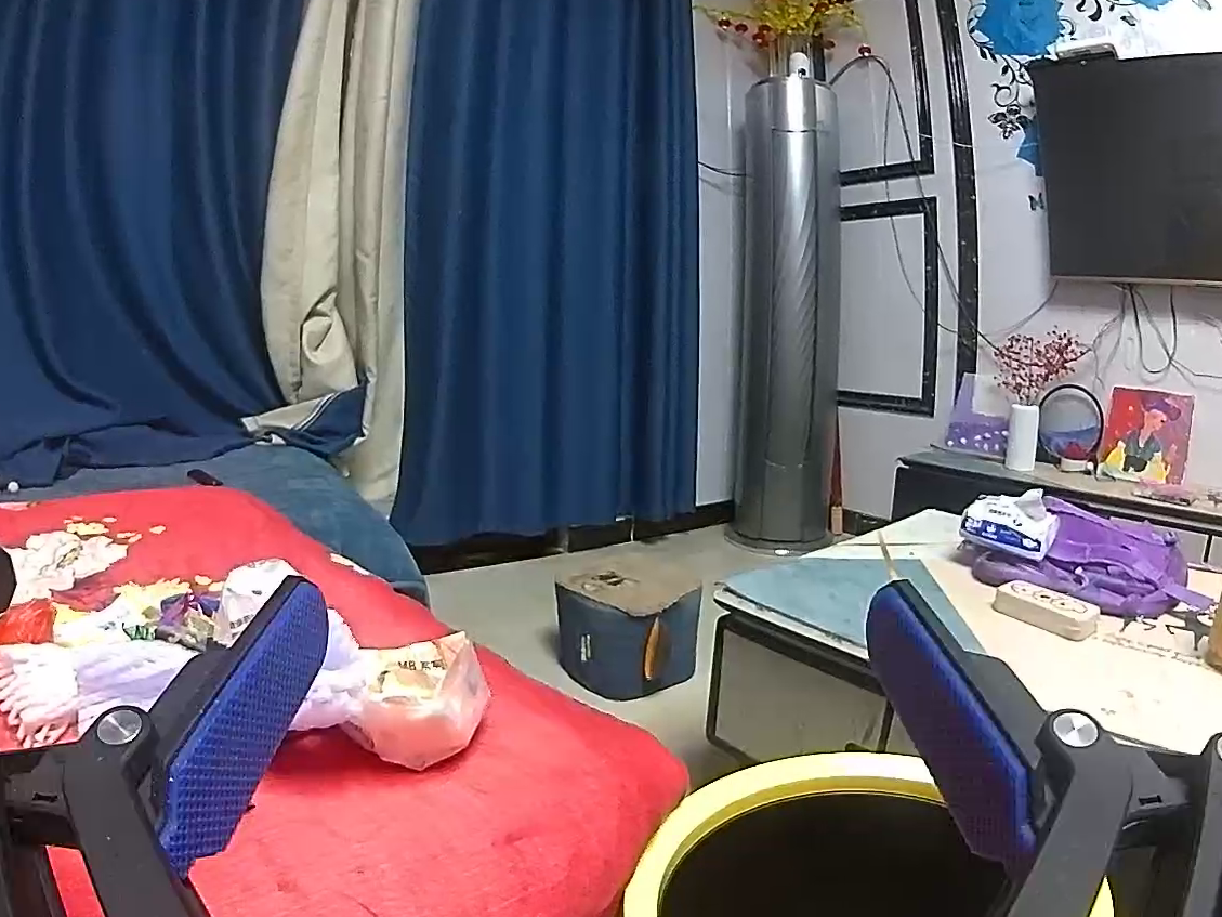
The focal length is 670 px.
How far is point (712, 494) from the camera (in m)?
2.61
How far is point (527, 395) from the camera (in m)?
2.12
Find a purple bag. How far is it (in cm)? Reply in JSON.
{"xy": [1112, 547], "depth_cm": 79.5}
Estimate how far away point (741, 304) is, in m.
2.55
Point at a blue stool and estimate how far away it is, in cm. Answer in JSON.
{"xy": [629, 628], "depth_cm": 132.0}
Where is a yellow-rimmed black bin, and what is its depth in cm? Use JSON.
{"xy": [863, 916], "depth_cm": 34.7}
